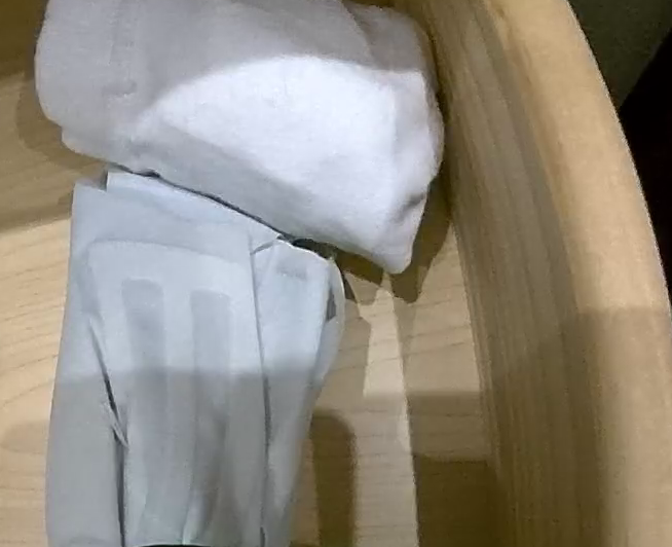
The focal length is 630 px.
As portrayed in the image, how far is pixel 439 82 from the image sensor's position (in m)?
0.247

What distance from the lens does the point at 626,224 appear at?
0.475ft

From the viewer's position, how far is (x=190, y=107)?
0.214 metres

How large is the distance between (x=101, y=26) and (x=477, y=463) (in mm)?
228

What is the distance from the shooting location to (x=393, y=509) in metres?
0.250

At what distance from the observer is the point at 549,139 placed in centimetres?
15.6

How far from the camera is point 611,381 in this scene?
0.137 metres

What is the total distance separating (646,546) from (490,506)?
0.132 m

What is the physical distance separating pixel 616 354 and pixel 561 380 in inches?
1.15

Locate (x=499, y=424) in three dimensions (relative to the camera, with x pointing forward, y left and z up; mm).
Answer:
(239, -66, -55)

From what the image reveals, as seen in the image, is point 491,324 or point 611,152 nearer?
point 611,152

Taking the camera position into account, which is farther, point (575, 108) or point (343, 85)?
point (343, 85)

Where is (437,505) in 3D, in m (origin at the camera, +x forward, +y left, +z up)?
(0.251, -0.046, -0.094)

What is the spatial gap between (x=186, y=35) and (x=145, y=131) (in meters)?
0.039

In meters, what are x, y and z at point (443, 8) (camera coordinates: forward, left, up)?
(0.219, -0.044, 0.100)

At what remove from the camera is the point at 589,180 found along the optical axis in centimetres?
14.8

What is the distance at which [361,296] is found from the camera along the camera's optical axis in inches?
10.73

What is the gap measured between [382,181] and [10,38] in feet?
0.776

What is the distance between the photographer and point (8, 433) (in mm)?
251

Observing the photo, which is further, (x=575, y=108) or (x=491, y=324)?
(x=491, y=324)

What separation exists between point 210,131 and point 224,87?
0.016 metres
